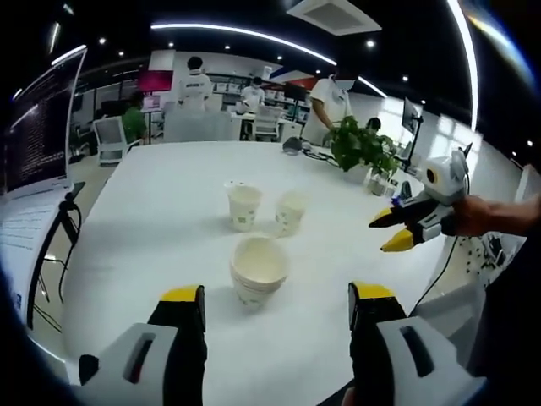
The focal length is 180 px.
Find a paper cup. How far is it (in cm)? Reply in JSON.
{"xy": [245, 198], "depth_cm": 38.9}
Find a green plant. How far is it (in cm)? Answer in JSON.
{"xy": [356, 145], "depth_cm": 70.2}
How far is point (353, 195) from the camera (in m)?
0.71
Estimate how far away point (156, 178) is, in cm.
54.0
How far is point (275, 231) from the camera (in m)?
0.43
